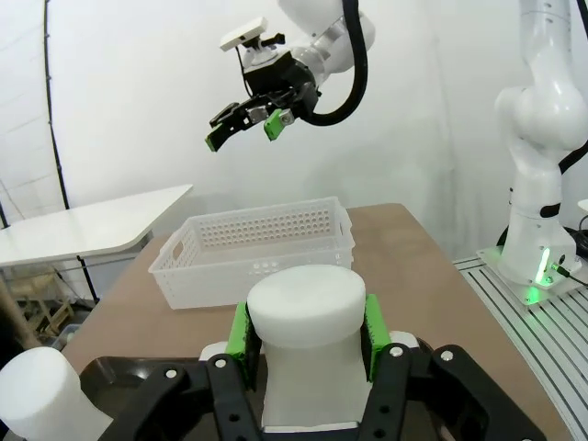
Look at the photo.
Question: Tell me which of point x=110, y=376 and point x=299, y=147 is more distant from the lens.
Answer: point x=299, y=147

Question: Tell me the distance from the viewpoint to point x=180, y=158. (Unit: m)
Answer: around 1.42 m

Question: what's the real distance point x=562, y=85 to point x=23, y=204
(Unit: m)
Answer: around 2.58 m

Question: What's the distance to point x=23, y=204 from the camera position (m)?
Answer: around 1.67 m

Question: Find the distance between point x=562, y=85 and the camera. (Unit: m)
Answer: around 0.40 m

Question: how far away is point x=186, y=159 from the camera in this shot
(Unit: m)
Answer: around 1.42 m

Question: How far from the camera would you say point x=142, y=358 is (m)?
Answer: around 0.33 m

Question: How much distance lies between point x=299, y=147 and point x=110, y=376, point to point (m)?
Answer: around 1.20 m

